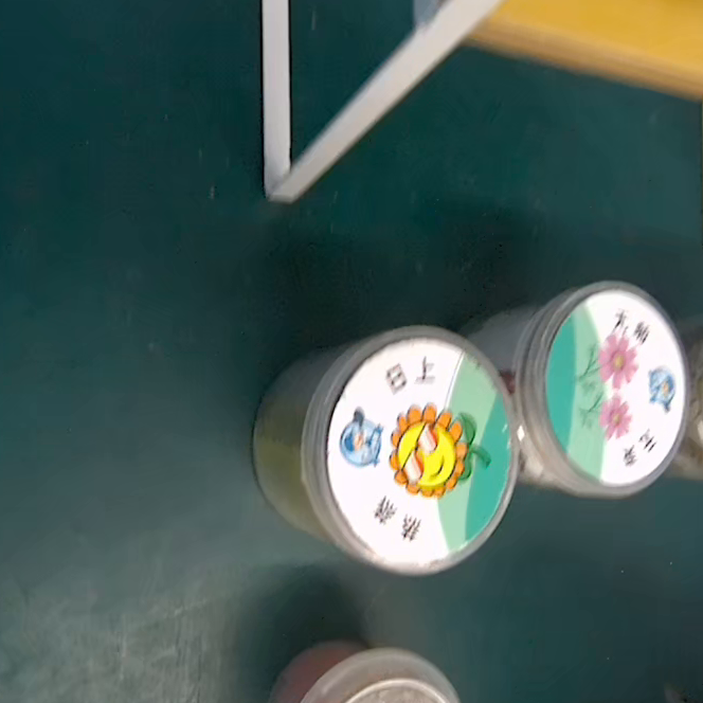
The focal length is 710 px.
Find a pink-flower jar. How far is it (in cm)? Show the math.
Pixel: (590, 355)
Endpoints: (557, 297), (632, 493)
Apparent size = sqrt((632 - 557)^2 + (493 - 297)^2) = 210 px
True size: about 8.4 cm
Distance = focal length * true size / apparent size = 710 * 8.4 / 210 = 28.4 cm
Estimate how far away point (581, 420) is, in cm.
28.9
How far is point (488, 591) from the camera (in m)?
0.37
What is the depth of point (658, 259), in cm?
42.4
